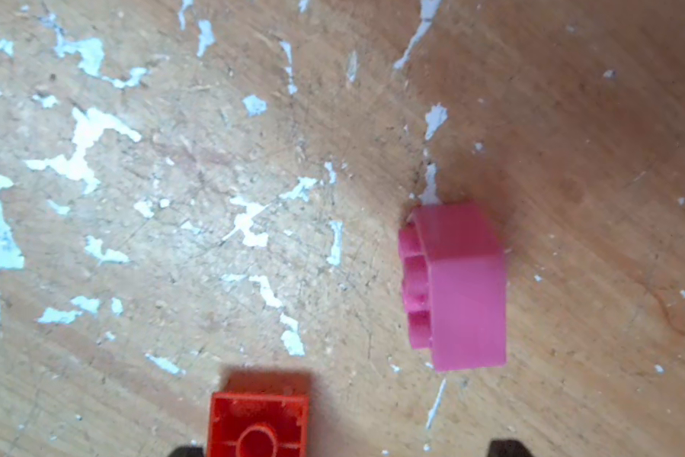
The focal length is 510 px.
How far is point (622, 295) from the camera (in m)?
0.17
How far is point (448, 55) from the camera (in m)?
0.14
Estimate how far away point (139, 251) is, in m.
0.16
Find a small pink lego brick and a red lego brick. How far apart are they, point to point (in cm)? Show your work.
Small pink lego brick: pixel (450, 249), depth ≈ 13.0 cm
Red lego brick: pixel (257, 424), depth ≈ 17.4 cm
Difference across the image ≈ 8.3 cm
Depth difference = 17.4 - 13.0 = 4.4 cm
Distance = √(difference across the image² + depth difference²) = √(8.3² + 4.4²) = 9.4 cm
